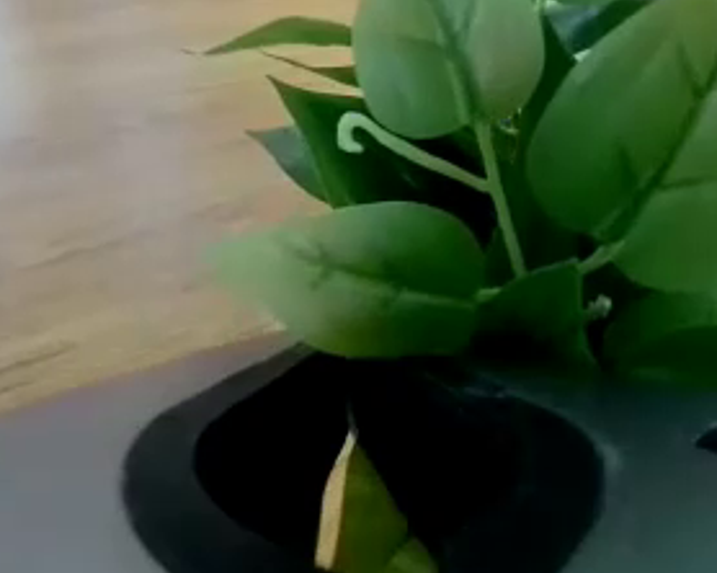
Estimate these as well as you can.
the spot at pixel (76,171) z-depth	8.1 in
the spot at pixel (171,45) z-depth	11.4 in
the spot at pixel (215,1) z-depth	13.6 in
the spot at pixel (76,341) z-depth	6.7 in
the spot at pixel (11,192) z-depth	7.3 in
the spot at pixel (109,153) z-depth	8.7 in
